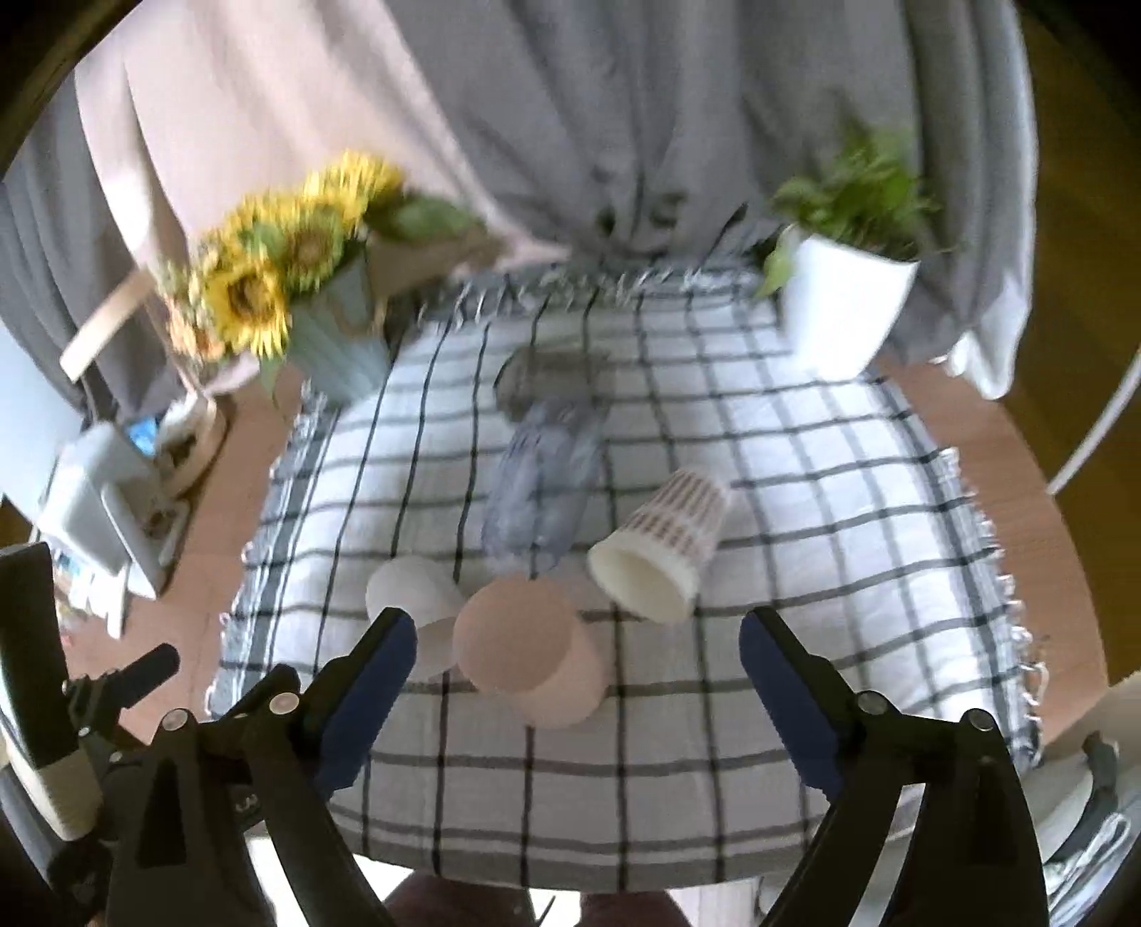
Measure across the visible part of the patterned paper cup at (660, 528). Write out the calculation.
Real size ≈ 10.4 cm
Edge pixels: (629, 610), (683, 469)
Size in the image = √((683 - 629)² + (610 - 469)²) = 151 px
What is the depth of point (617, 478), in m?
0.362
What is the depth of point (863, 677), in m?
0.238
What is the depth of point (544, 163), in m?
0.382
